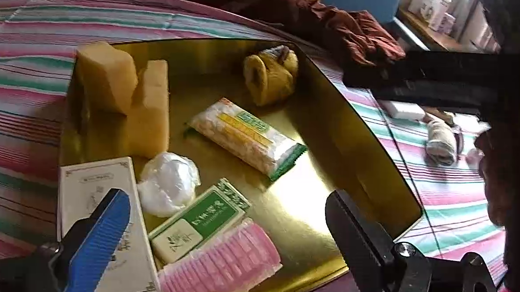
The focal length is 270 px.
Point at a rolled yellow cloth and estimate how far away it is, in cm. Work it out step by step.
Pixel: (271, 76)
Endpoints: (244, 84), (298, 68)
Span in the image = √((298 − 244)² + (84 − 68)²) = 56 px
True span ≈ 6.9 cm
Distance = focal length × true span ÷ span in the image = 270 × 6.9 ÷ 56 = 33.3 cm
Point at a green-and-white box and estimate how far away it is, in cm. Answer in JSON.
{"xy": [200, 220], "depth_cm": 16.8}
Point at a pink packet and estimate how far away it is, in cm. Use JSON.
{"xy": [220, 270], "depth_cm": 12.1}
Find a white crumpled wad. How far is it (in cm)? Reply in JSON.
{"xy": [168, 181], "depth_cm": 17.7}
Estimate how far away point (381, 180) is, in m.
0.23
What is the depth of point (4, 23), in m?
0.36
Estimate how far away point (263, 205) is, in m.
0.23
